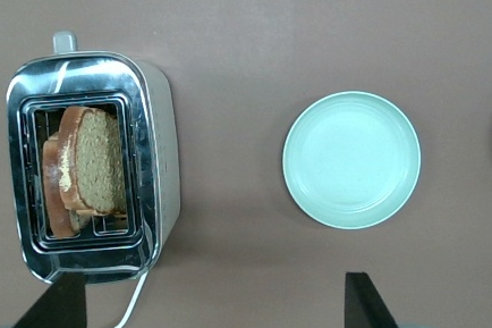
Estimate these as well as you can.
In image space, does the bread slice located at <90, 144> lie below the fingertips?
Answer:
no
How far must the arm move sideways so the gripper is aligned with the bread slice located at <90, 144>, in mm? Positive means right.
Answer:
-143
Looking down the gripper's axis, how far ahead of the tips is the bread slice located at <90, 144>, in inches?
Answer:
10.7
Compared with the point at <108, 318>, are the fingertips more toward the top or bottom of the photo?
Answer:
top
